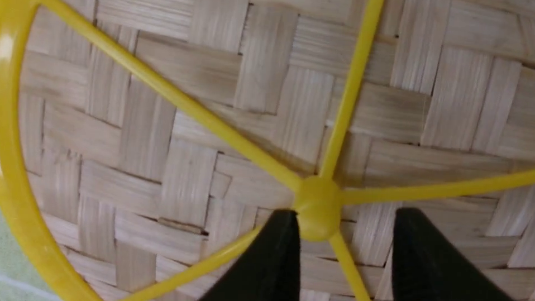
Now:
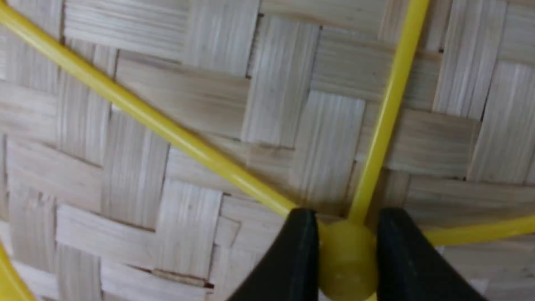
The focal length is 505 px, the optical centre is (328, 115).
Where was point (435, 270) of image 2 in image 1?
on the gripper
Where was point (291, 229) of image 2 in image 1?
on the gripper
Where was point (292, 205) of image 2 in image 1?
moved
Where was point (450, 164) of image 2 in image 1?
moved
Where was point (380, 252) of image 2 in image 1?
on the gripper
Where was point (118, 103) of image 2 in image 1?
moved
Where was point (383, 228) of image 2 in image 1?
on the gripper
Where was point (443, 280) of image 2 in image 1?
on the gripper
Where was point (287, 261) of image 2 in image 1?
on the gripper
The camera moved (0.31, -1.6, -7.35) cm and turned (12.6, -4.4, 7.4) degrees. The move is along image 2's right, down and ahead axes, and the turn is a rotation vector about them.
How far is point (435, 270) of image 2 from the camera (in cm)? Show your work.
Same point in image 1: it moves with the camera, so can't triangulate
Depth ~ 8.7 cm
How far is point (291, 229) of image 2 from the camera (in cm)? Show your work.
Same point in image 1: it moves with the camera, so can't triangulate
Depth ~ 10.3 cm
